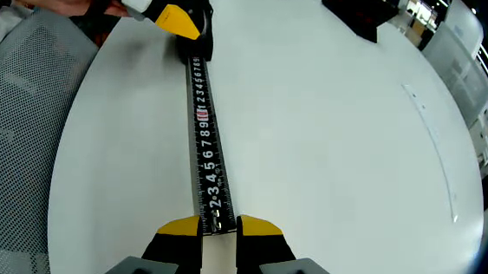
- Edge to edge, how wide is the tape measure? (Unit: mm)
- 25 millimetres
- Work out how far the tape measure is from the camera's viewpoint. (Unit: mm)
- 139 millimetres
